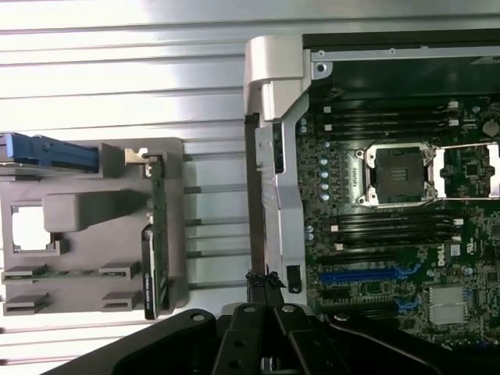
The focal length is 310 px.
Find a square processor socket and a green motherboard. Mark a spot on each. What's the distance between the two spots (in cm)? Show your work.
Square processor socket: at (398, 169), depth ≈ 36.4 cm
Green motherboard: at (407, 258), depth ≈ 36.8 cm
Gap across the image ≈ 10.7 cm
Depth gap = 36.8 − 36.4 = 0.4 cm
Total distance = √(gap across the image² + depth gap²) = √(10.7² + 0.4²) = 10.7 cm
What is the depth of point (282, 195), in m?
0.219
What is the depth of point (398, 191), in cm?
36.4
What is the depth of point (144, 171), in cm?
33.0
